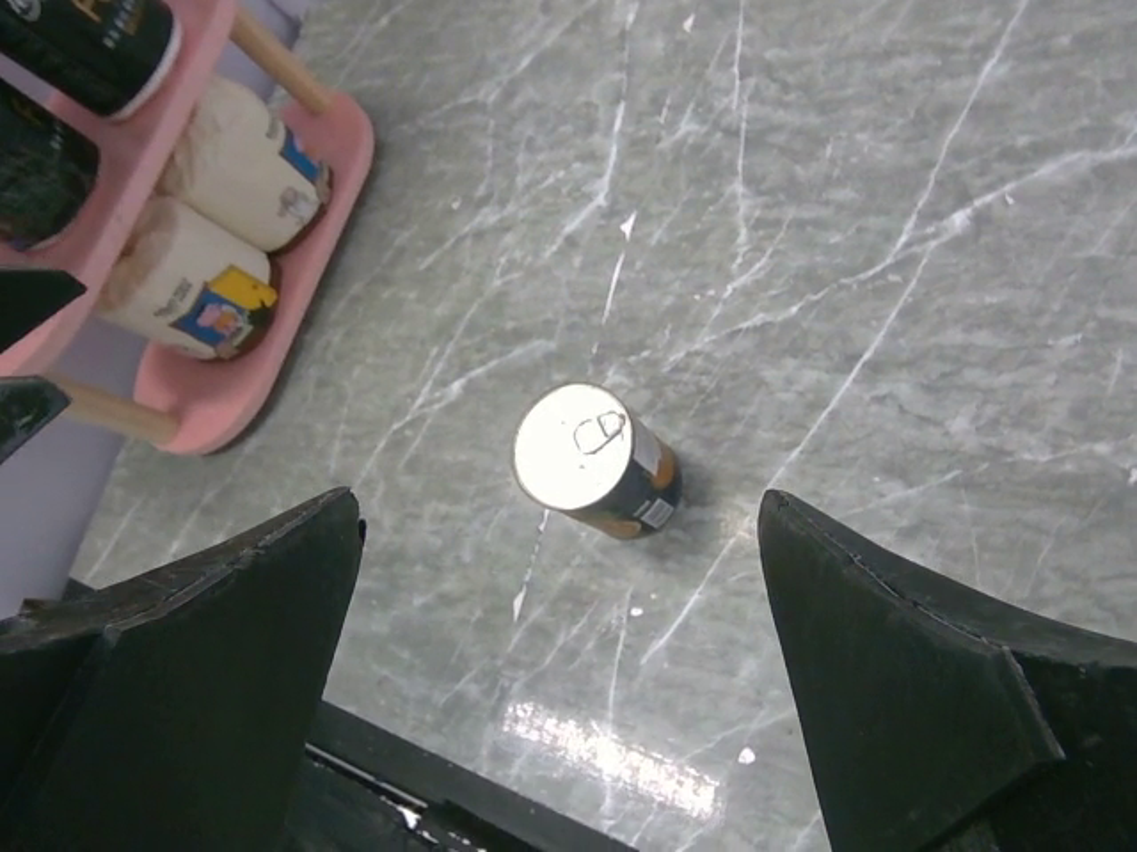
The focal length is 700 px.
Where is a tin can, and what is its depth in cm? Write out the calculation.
Position in the image: (590, 462)
Opposite edges: (573, 518), (627, 408)
Size in pixels = sqrt((627 - 573)^2 + (518 - 408)^2) = 123 px
Physical size ≈ 6.8 cm
Distance from the camera = focal length * physical size / size in pixels = 700 * 6.8 / 123 = 38.7 cm
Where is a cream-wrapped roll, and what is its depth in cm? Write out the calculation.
Position in the image: (187, 288)
Opposite edges: (166, 344), (224, 232)
Size in pixels = sqrt((224 - 166)^2 + (344 - 232)^2) = 126 px
Physical size ≈ 10.8 cm
Distance from the camera = focal length * physical size / size in pixels = 700 * 10.8 / 126 = 60.0 cm
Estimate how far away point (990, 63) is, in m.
0.476
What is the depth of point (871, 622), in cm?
9.1
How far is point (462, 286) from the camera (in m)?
0.602
